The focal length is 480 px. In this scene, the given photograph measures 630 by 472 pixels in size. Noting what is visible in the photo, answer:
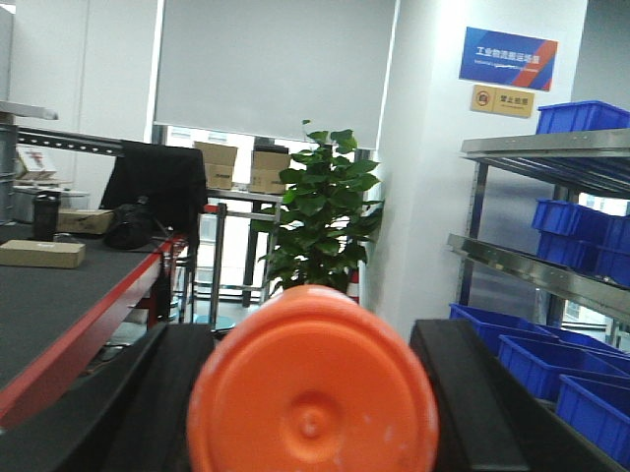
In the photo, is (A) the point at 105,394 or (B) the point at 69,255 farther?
(B) the point at 69,255

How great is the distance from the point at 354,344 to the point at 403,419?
0.57 inches

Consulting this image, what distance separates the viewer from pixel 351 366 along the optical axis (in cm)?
8.6

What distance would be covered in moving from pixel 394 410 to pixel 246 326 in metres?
0.03

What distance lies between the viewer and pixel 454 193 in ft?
9.08

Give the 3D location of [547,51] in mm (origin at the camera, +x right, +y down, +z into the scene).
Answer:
(1380, -921, 2770)

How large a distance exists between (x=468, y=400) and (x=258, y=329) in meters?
0.04

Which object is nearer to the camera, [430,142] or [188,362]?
[188,362]

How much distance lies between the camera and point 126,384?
0.09 metres

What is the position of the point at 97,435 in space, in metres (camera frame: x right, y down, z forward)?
(-0.031, 0.033, 0.074)

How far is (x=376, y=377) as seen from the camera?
0.09 meters

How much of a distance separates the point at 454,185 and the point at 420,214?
24.9 cm

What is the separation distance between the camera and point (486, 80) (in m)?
2.76

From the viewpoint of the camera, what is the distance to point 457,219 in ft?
9.06

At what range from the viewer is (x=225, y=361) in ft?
0.28

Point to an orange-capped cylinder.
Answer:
[313, 407]

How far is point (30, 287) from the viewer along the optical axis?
3.457ft

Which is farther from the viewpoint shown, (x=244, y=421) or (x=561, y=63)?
(x=561, y=63)
